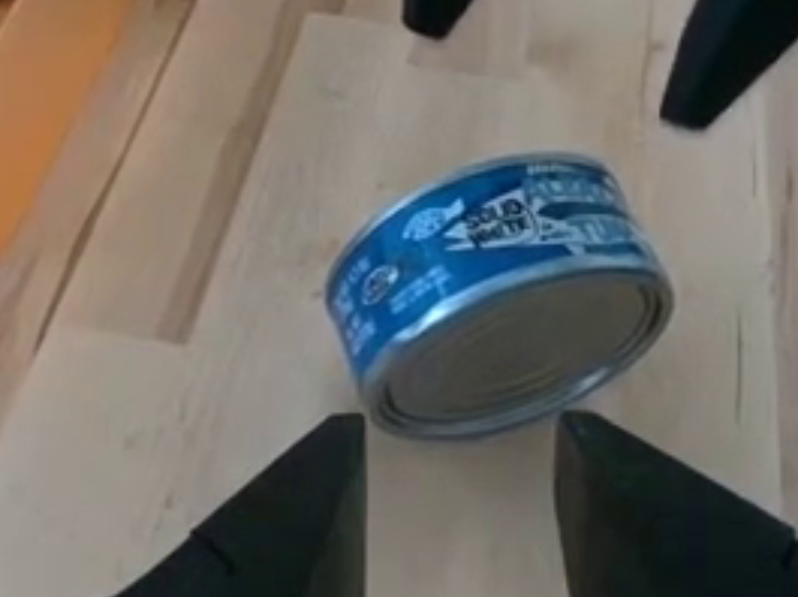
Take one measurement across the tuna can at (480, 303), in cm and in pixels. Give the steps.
Real span ≈ 7.6 cm
Edge pixels: (349, 369), (638, 225)
Span in pixels = √((638 - 349)² + (369 - 225)²) = 323 px
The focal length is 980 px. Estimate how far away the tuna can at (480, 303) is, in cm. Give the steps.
Depth = focal length × real span / span in pixels = 980 × 7.6 / 323 = 23.1 cm
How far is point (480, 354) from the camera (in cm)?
23.5
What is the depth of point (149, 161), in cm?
33.6
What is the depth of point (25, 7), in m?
0.28
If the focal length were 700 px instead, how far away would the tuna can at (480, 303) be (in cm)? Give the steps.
Depth = focal length × real span / span in pixels = 700 × 7.6 / 323 = 16.5 cm
